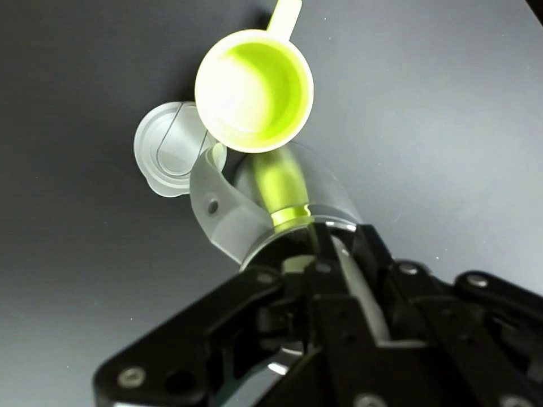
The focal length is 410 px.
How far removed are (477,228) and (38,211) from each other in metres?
0.451

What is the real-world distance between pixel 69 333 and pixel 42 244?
0.106m

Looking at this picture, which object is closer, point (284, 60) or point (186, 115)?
point (284, 60)

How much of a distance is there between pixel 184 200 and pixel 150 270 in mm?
86

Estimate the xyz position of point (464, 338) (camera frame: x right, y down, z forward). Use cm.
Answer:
(4.2, 2.9, 9.0)

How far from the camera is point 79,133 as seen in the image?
1.277ft

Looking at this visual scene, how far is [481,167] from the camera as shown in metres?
0.423

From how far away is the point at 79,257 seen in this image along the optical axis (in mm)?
426

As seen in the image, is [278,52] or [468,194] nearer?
[278,52]

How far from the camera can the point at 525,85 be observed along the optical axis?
401mm

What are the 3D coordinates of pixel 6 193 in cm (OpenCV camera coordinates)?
(-25.7, -1.0, 40.2)

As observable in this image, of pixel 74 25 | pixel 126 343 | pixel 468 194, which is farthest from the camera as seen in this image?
pixel 126 343

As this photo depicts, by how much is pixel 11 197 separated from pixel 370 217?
14.13 inches

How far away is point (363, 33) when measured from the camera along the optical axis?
379 mm

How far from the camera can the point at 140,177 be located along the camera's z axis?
0.405m

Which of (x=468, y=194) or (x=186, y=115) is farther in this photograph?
(x=468, y=194)

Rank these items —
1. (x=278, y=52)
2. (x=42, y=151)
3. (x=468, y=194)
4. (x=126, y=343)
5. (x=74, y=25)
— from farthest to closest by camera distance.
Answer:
(x=126, y=343), (x=468, y=194), (x=42, y=151), (x=74, y=25), (x=278, y=52)

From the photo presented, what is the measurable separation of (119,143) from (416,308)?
1.156ft

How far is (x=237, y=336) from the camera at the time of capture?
107 mm

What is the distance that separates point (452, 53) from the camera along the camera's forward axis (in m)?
0.389

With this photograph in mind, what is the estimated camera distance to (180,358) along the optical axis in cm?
8.8

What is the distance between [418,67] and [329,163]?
0.121m

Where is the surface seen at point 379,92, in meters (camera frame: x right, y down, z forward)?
(0.103, -0.105, 0.395)
